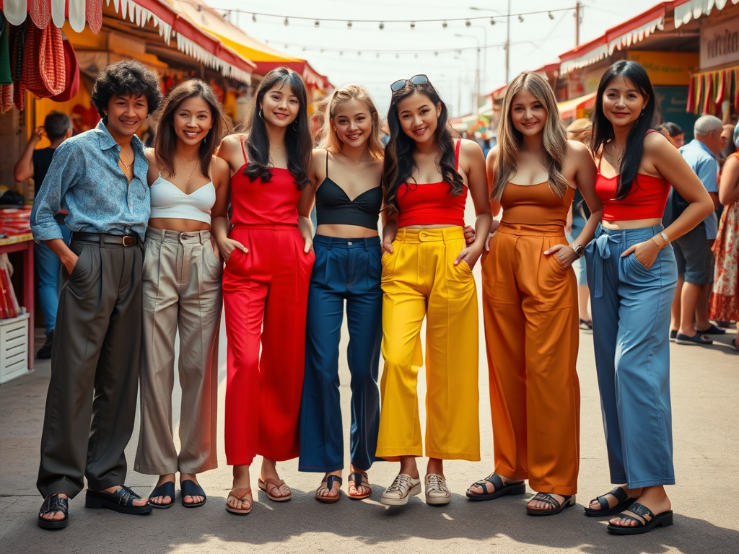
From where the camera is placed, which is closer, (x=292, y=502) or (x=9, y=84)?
(x=292, y=502)

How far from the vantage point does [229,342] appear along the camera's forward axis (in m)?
4.08

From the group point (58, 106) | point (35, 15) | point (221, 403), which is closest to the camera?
point (35, 15)

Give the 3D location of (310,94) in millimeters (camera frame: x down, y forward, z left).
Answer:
(-4027, 18562, 1300)

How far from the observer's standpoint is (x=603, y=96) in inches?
156

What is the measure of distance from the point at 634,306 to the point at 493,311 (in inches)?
26.0

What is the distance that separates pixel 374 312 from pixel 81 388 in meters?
1.41

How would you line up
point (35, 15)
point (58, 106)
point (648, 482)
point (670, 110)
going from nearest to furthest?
point (648, 482), point (35, 15), point (58, 106), point (670, 110)

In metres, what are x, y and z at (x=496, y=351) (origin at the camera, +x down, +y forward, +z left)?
(0.37, 4.13, -0.62)

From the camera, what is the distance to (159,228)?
4.00 meters

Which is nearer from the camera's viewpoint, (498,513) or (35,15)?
(498,513)

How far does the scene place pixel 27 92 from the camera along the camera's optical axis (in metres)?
8.72

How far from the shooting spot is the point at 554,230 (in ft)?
13.3

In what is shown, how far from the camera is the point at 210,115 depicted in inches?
161

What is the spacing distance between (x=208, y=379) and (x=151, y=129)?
848cm

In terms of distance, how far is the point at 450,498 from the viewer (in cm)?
405

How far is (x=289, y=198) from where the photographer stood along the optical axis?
4.12 m

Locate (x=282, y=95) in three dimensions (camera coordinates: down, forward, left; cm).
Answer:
(-89, 412, 43)

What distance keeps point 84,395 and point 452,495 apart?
1816 mm

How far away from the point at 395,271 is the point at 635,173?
120 centimetres

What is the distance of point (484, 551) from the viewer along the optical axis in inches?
136

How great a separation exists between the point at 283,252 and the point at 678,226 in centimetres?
183

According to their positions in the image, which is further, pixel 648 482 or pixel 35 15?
pixel 35 15
